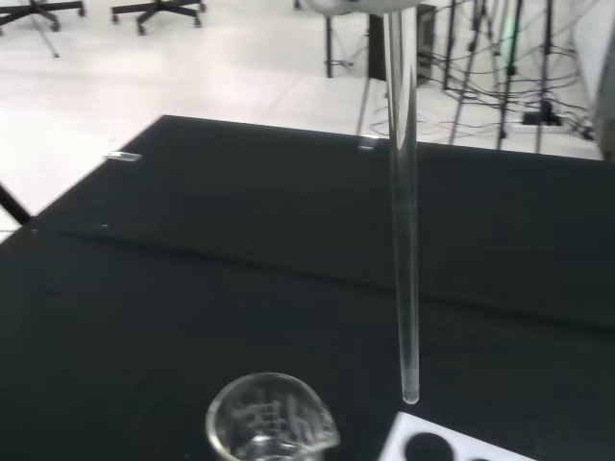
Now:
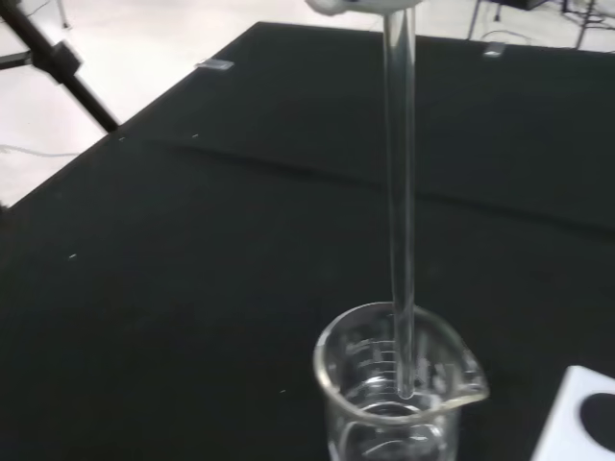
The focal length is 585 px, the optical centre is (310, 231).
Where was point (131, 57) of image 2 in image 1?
[35, 130]
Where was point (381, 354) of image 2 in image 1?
[261, 416]
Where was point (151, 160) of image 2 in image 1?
[63, 251]
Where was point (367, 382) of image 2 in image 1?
[254, 441]
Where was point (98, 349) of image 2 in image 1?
[18, 430]
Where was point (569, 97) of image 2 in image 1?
[425, 186]
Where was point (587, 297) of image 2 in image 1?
[433, 356]
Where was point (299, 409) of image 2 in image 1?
out of view
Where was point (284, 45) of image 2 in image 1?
[188, 139]
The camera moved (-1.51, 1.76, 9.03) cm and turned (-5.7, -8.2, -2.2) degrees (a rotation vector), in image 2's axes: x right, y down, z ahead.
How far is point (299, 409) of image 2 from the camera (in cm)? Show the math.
Same point in image 1: out of view, so can't triangulate
Depth ≈ 36.0 cm
